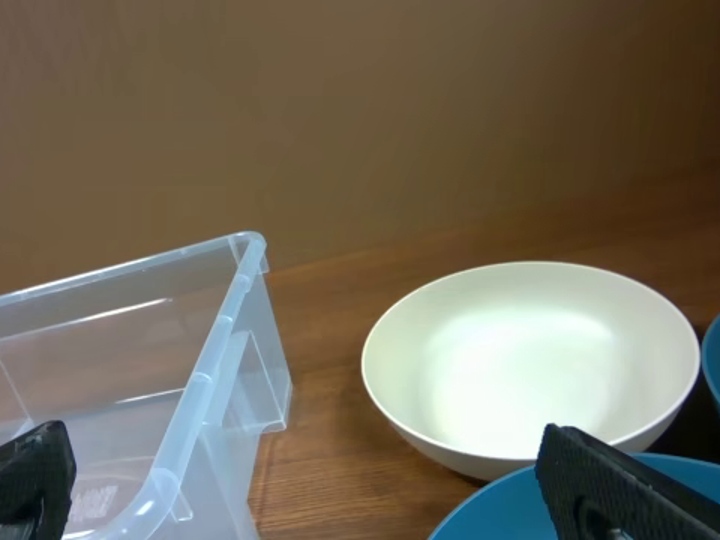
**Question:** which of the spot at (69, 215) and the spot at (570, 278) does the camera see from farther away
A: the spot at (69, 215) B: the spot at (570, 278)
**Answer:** A

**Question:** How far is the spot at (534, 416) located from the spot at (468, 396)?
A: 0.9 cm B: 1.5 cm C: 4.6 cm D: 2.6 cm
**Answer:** C

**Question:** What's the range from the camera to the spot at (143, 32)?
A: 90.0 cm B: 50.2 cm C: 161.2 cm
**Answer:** B

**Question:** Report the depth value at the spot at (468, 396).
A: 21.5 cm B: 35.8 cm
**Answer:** B

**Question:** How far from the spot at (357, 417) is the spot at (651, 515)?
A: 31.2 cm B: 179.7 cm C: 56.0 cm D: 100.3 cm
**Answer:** A

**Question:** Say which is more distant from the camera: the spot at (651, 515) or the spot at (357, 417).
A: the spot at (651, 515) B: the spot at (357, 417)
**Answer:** B

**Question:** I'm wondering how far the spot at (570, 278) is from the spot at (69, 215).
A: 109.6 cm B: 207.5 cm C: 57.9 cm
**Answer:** C

